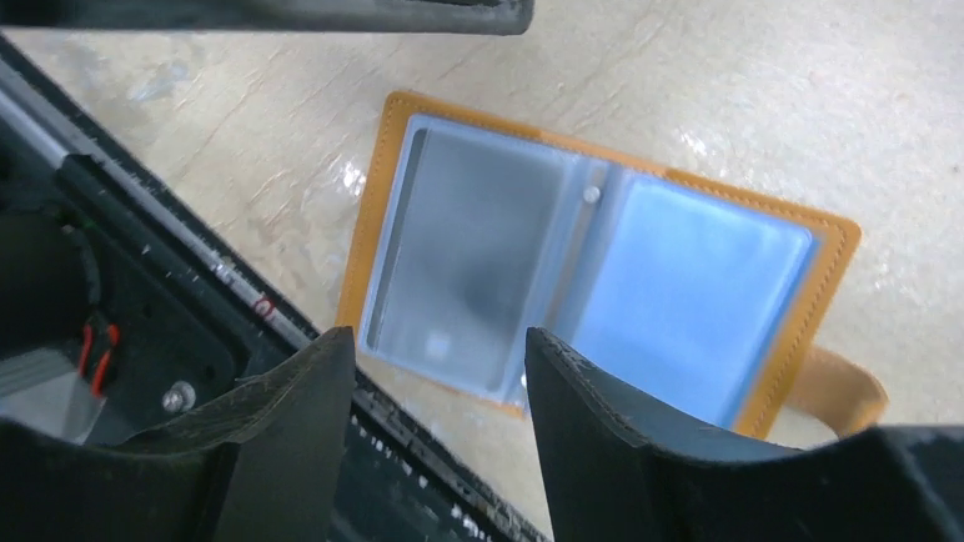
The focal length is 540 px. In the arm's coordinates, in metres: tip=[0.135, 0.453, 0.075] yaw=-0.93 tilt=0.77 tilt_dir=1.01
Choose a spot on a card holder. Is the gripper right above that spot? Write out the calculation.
Card holder: pixel (528, 229)
Where the gripper would land: (485, 309)
Offset right in the image ≈ 0.015 m
Offset up in the image ≈ 0.029 m
Image right, in the arm's axes = (cos(yaw), sin(yaw)) = (cos(-0.93), sin(-0.93)) = (0.598, -0.802)
Image up, in the arm's axes = (-sin(yaw), cos(yaw)) = (0.802, 0.598)
Move = offset right · image right + offset up · image up = 0.015 · (0.598, -0.802) + 0.029 · (0.802, 0.598) = (0.032, 0.005) m
Goal = tip + move = (0.135, 0.453) + (0.032, 0.005) = (0.167, 0.458) m
Length of the move = √(0.032² + 0.005²) = 0.032 m
Lined up (within 0.02 m)? 0.032 ≥ 0.02, so no
